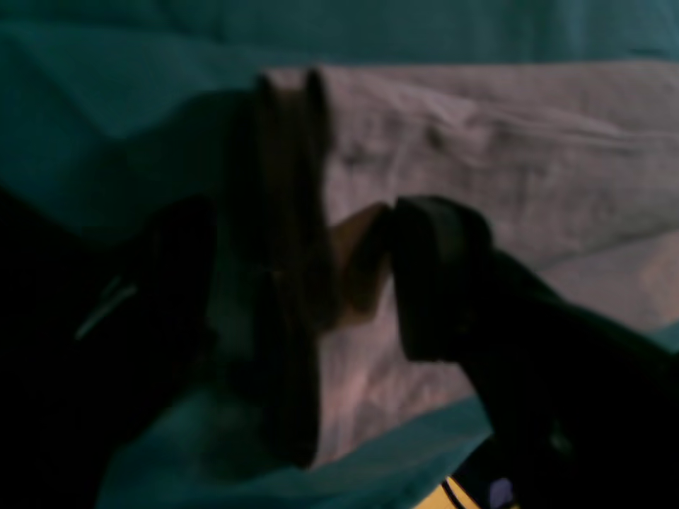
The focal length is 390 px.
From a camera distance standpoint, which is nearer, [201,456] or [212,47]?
[212,47]

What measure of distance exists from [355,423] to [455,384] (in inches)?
1.75

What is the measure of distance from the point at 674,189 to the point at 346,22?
199 mm

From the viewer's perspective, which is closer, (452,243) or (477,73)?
(452,243)

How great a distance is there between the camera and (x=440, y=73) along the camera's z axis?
0.135 metres

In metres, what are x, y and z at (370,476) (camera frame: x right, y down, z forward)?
(0.013, 0.093, 0.160)

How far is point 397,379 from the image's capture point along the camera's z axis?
0.449 feet

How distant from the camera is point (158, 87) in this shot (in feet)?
0.324

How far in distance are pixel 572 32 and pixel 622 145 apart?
5.5 centimetres

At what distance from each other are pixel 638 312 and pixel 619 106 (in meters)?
0.118

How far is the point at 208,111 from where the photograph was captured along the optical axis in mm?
106

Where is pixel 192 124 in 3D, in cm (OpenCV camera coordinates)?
(-4.1, -3.6, 10.5)

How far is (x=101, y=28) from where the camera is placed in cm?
9.1

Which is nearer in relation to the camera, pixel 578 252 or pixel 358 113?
pixel 358 113

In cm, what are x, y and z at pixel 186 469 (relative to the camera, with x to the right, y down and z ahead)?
(-5.2, 7.2, 12.5)

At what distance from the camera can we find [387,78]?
0.409 ft

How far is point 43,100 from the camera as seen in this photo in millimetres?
88

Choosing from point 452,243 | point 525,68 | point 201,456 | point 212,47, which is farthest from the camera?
point 525,68

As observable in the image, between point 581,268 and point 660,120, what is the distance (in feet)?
0.293

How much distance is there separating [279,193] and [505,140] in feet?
0.284

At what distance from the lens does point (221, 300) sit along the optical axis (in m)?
0.119

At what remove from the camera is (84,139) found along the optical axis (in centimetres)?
9.4

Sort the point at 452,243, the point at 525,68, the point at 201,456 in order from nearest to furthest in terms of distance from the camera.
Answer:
the point at 452,243 < the point at 201,456 < the point at 525,68
